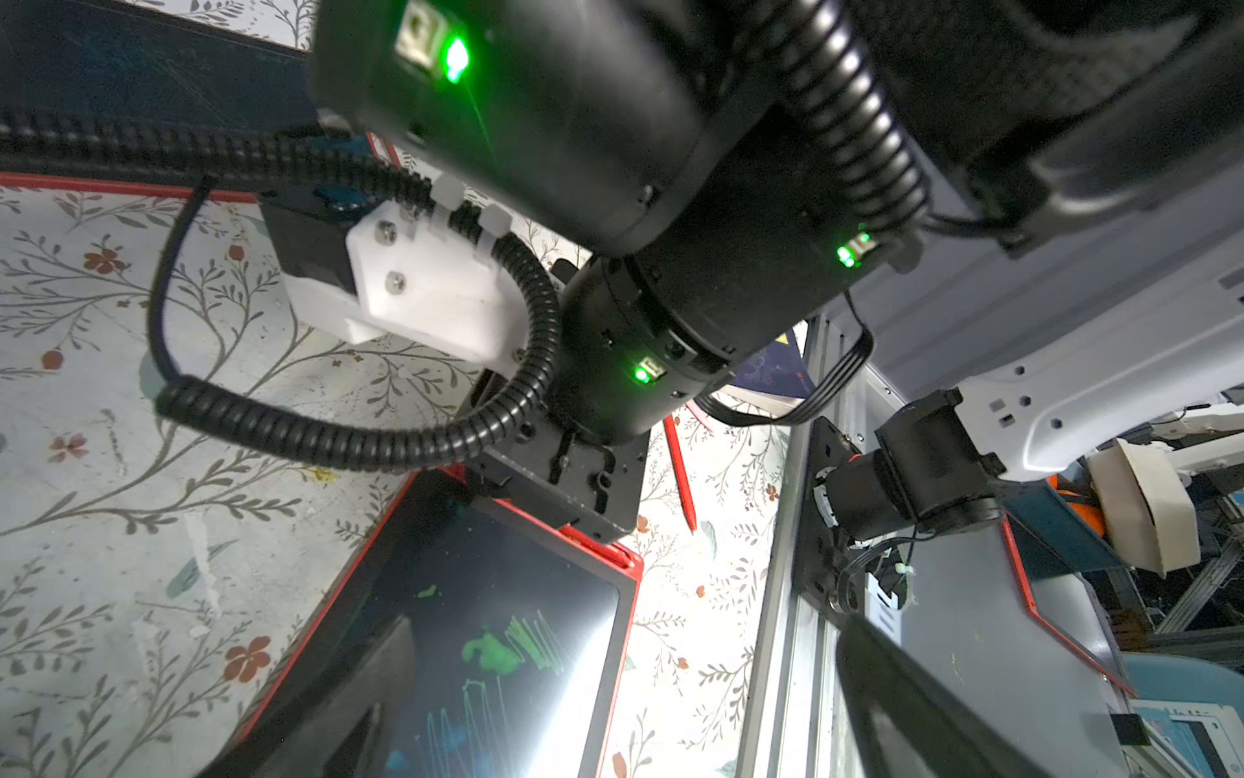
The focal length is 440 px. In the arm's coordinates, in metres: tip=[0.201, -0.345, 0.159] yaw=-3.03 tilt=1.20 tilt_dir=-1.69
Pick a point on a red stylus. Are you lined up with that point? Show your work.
Red stylus: pixel (689, 514)
Spot straight below the gripper: (460, 695)
Gap right in the image ≈ 0.138 m
Gap up in the image ≈ 0.106 m
Image right, in the arm's axes = (cos(yaw), sin(yaw)) = (cos(-3.03), sin(-3.03)) = (-0.994, -0.111)
Image up, in the arm's axes = (-sin(yaw), cos(yaw)) = (0.111, -0.994)
Move = gap right × image right + gap up × image up = 0.138 × (-0.994, -0.111) + 0.106 × (0.111, -0.994) = (-0.125, -0.121) m
Goal = tip + move = (0.201, -0.345) + (-0.125, -0.121) = (0.076, -0.466) m
Length of the move = √((-0.125)² + (-0.121)²) = 0.174 m
Lined up (within 0.02 m)? 0.174 ≥ 0.02, so no
